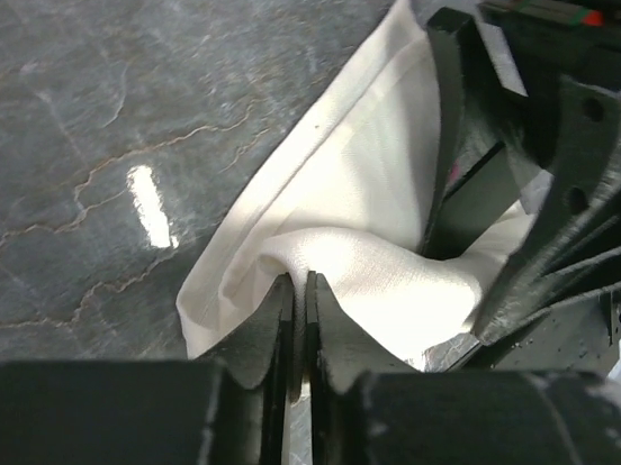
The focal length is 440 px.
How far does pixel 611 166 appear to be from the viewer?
0.409ft

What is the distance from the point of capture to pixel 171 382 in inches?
1.32

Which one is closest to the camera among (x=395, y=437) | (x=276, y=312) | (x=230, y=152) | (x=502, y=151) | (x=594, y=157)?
(x=395, y=437)

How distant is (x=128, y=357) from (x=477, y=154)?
160mm

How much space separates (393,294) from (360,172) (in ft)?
0.20

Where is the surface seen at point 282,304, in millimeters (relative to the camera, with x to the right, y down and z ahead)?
(-7, 18, 113)

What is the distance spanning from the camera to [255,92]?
6.42 inches

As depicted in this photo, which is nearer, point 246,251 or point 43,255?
point 43,255

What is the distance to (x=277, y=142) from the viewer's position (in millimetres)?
171

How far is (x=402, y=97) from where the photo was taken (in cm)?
21.1

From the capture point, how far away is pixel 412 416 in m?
0.03

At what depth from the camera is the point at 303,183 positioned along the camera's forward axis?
0.18 metres

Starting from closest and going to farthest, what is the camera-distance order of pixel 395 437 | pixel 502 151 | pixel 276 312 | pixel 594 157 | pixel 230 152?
pixel 395 437 < pixel 276 312 < pixel 594 157 < pixel 230 152 < pixel 502 151

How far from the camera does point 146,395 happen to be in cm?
3.3

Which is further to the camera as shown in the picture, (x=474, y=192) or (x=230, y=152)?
(x=474, y=192)

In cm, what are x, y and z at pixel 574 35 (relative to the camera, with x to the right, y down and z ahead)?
(7.7, -5.7, 12.7)

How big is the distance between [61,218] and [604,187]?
16.1cm

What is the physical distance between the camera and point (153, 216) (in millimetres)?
144

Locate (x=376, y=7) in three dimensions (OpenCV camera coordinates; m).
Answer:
(0.030, -0.101, 0.196)

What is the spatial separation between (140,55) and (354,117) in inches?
3.66

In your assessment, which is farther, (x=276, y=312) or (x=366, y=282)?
(x=366, y=282)

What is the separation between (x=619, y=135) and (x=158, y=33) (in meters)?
0.14

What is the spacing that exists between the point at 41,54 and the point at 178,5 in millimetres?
46
